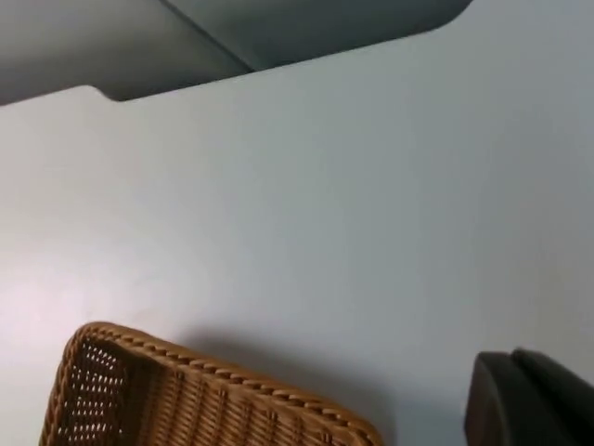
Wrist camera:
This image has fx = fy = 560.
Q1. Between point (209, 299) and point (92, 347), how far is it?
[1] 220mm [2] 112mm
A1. 2

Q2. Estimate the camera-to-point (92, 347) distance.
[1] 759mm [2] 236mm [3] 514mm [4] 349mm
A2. 3

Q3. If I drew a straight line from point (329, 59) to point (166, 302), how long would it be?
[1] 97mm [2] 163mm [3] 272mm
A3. 3

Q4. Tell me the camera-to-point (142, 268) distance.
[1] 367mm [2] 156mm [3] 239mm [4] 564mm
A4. 4

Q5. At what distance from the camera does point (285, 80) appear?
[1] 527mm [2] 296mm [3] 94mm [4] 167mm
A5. 1

